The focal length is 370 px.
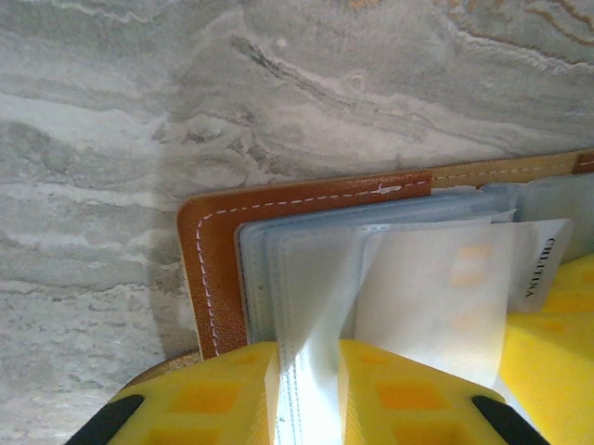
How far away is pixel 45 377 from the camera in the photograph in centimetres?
8.4

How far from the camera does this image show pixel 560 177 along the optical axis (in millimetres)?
95

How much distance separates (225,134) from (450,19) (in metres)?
0.051

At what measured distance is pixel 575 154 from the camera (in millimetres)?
96

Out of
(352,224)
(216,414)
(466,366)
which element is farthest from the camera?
(466,366)

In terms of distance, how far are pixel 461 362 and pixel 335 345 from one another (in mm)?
37

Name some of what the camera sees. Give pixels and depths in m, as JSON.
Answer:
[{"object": "pale credit card", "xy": [436, 297], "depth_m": 0.088}]

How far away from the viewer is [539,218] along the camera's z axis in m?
0.092

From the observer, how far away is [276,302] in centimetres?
8.2

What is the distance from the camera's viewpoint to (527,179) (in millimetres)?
93

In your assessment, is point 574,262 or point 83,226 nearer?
point 83,226

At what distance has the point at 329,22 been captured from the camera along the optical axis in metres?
0.068

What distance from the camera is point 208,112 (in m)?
0.069

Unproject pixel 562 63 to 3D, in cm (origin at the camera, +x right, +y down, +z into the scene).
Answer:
(6.2, -3.8, 8.5)

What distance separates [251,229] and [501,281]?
0.207 feet

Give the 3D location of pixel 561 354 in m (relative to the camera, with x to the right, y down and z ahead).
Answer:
(0.057, 0.029, 0.079)
